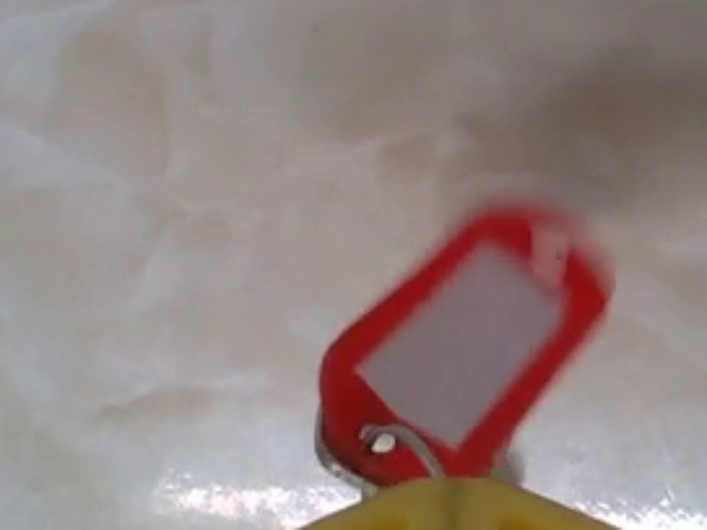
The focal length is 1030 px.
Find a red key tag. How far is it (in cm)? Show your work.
Position in the image: (440, 370)
Endpoints: (395, 290), (522, 416)
Size in the image = √((522 − 395)² + (416 − 290)²) = 179 px
Actual size ≈ 2.1 cm
Distance from the camera = focal length × actual size ÷ size in the image = 1030 × 2.1 ÷ 179 = 12.1 cm
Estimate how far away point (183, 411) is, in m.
0.169
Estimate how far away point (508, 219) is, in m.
0.151
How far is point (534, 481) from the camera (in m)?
0.157
